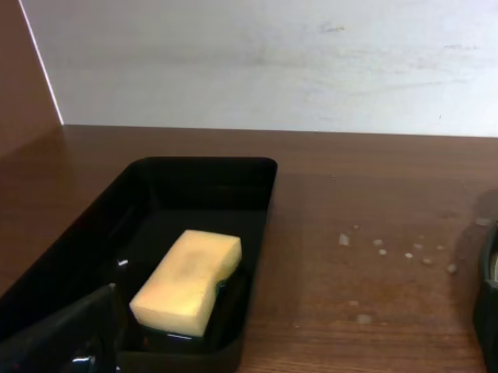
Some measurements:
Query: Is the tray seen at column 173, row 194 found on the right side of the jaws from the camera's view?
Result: No
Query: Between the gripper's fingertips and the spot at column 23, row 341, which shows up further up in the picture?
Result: The gripper's fingertips
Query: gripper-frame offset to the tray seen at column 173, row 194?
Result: Left: 0.163 m / down: 0.144 m / forward: 0.320 m
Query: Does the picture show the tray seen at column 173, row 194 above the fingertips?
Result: Yes
